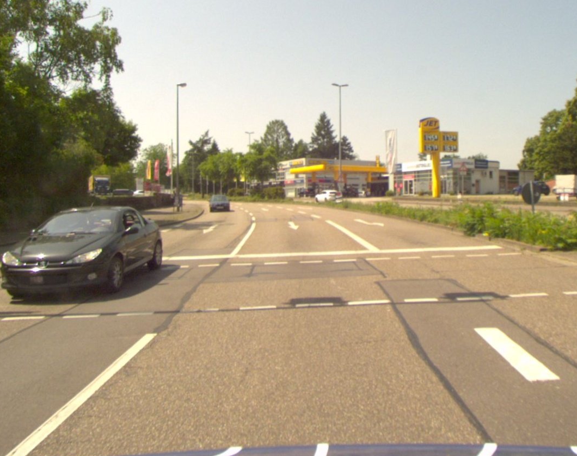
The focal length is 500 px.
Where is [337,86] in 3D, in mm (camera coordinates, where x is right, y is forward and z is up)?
(4300, 40628, 11932)

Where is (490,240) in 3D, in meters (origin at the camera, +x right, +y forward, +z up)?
(5.69, 13.46, -0.34)

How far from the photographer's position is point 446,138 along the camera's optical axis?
4787 cm

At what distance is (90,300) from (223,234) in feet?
38.4

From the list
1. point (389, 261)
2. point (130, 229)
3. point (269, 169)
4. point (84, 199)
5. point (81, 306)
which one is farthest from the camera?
point (269, 169)

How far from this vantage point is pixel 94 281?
7.73m

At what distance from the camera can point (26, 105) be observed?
22.0 meters

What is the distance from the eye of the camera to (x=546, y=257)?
10.6 metres

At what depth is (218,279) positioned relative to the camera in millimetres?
9850

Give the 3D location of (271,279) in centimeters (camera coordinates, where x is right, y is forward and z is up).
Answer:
(-26, 961, -96)

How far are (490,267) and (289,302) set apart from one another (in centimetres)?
467

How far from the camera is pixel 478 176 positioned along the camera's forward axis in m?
62.4

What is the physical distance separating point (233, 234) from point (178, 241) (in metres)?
2.88

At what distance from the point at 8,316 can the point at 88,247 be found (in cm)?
142

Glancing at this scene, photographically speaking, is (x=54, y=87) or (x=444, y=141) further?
(x=444, y=141)

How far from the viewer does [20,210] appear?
21906 millimetres

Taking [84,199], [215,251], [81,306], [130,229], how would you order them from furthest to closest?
[84,199] > [215,251] > [130,229] > [81,306]

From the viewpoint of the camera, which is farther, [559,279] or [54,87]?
[54,87]

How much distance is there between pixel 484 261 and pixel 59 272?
8.29 m

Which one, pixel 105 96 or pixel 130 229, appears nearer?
pixel 130 229

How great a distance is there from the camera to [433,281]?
8668mm

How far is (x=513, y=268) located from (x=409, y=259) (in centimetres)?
237

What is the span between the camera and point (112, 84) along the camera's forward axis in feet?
86.7
